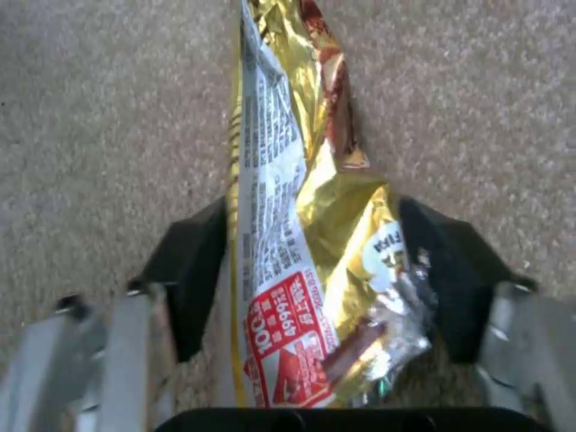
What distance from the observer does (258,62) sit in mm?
128

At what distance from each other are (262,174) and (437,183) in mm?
83

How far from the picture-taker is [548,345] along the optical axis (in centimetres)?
6.3

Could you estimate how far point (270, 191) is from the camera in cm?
11.7

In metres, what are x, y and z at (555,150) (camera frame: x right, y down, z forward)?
(0.125, -0.022, 0.135)

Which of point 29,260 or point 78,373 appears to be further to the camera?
point 29,260

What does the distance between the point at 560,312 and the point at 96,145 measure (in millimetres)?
198

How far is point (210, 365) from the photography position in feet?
0.394

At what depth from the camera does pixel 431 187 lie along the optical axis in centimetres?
13.8

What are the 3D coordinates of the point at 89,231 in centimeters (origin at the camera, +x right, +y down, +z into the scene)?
(-9.8, 0.7, 14.3)

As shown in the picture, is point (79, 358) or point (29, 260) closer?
point (79, 358)

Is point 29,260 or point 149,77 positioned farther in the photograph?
point 149,77

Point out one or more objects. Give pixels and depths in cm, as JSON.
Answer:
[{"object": "gold snack wrapper", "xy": [300, 252], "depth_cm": 10.8}]

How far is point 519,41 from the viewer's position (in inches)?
6.34

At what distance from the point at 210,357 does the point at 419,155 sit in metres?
0.121

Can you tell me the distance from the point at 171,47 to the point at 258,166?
4.03 inches

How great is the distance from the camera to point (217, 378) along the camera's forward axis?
115 millimetres

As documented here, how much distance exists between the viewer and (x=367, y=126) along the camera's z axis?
154mm
